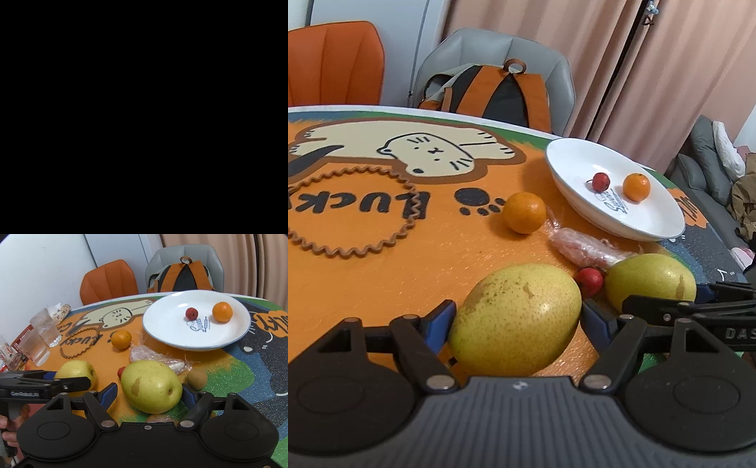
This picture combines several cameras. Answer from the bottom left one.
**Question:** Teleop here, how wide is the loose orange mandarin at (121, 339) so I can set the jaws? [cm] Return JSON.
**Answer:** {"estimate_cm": 4.2}

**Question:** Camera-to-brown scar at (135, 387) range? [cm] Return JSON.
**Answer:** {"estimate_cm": 11.5}

